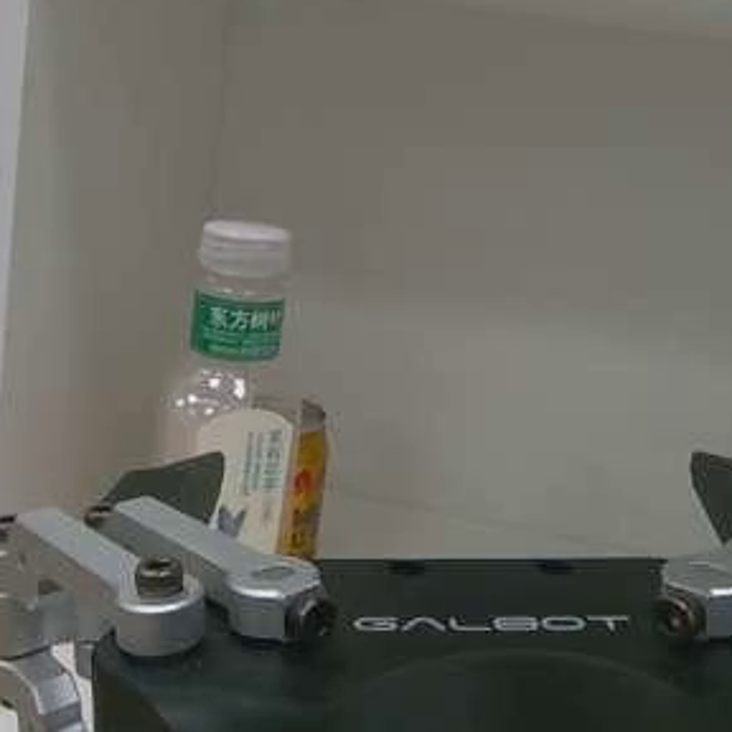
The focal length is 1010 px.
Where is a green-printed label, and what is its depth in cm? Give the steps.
Location: (232, 329)
Opposite edges: (191, 323), (279, 333)
Span in pixels = √((279 - 191)² + (333 - 323)²) = 89 px
Physical span ≈ 3.9 cm
Distance = focal length × physical span / span in pixels = 1010 × 3.9 / 89 = 44.3 cm
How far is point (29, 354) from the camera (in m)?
0.463
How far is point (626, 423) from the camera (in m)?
0.639
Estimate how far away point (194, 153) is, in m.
0.622
